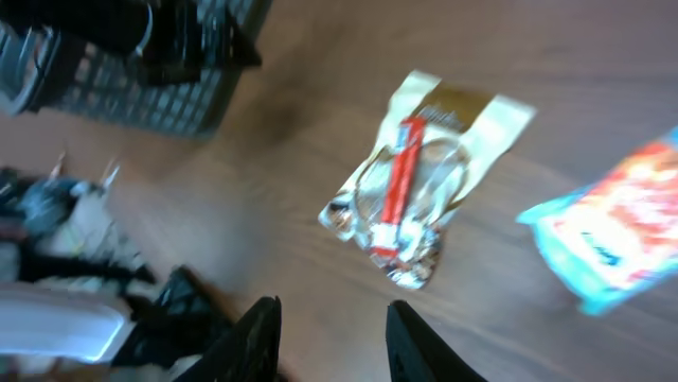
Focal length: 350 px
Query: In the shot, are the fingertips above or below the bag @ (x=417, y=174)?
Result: Below.
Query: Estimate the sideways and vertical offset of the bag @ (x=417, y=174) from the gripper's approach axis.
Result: Right by 8.9 cm and down by 7.2 cm.
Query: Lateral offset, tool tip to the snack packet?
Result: Right by 16.5 cm.
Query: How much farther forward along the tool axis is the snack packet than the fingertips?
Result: 9.9 cm.
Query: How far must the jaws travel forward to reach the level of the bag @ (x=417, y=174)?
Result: 28.3 cm.
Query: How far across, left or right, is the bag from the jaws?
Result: Right by 8.9 cm.
